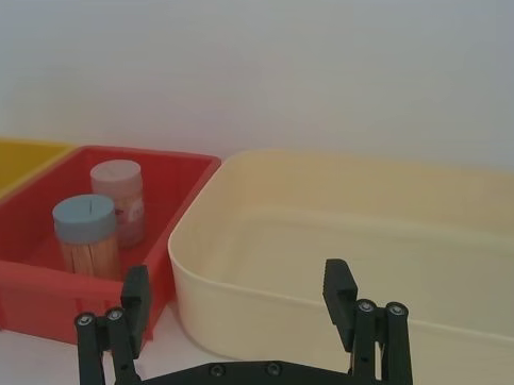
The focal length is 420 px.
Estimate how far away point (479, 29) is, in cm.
39.4
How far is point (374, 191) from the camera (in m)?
0.446
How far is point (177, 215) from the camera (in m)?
0.354
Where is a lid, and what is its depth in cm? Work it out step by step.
Location: (83, 217)
Edge pixels: (55, 223), (113, 214)
Size in pixels = √((113 − 55)² + (223 − 214)²) = 59 px
Real size ≈ 4.5 cm
Depth = focal length × real size ÷ size in pixels = 420 × 4.5 ÷ 59 = 32.0 cm
